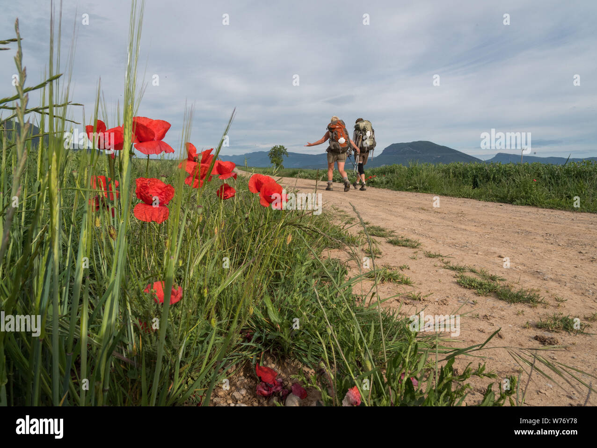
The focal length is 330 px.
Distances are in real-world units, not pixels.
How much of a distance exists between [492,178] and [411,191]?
213 cm

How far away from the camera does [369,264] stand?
3154 mm

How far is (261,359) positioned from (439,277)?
76.5 inches

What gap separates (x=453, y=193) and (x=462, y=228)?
4.25m

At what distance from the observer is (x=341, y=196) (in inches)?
300

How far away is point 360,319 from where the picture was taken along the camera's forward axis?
1.72 meters

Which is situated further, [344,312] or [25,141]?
[344,312]

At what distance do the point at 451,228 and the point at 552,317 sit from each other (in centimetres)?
276

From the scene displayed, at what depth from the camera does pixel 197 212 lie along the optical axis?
1105mm

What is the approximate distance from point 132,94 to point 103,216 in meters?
0.49

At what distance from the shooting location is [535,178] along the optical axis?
26.6 feet

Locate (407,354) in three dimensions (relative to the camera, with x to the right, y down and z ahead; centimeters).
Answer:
(39, 46, 118)

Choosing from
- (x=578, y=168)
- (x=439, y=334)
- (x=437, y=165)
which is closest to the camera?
(x=439, y=334)

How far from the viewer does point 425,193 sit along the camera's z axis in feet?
29.7

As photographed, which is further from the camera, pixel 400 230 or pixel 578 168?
pixel 578 168

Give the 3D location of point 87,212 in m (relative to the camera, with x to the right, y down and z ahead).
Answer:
(-0.48, -0.03, 0.75)

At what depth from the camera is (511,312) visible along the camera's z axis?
2.32m

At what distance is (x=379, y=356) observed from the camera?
149cm

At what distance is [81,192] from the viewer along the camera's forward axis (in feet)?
3.60

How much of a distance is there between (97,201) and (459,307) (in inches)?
83.8

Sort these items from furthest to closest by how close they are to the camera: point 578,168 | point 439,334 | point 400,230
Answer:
point 578,168 → point 400,230 → point 439,334

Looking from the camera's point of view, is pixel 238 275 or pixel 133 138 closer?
pixel 133 138

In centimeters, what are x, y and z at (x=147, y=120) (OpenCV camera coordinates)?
(-49, -34, 107)
